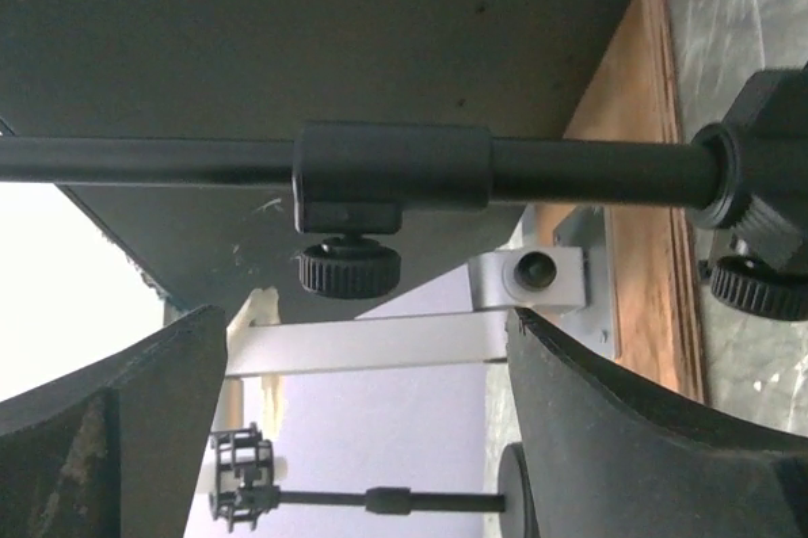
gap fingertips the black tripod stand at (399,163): 5 centimetres.
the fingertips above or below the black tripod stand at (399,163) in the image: Below.
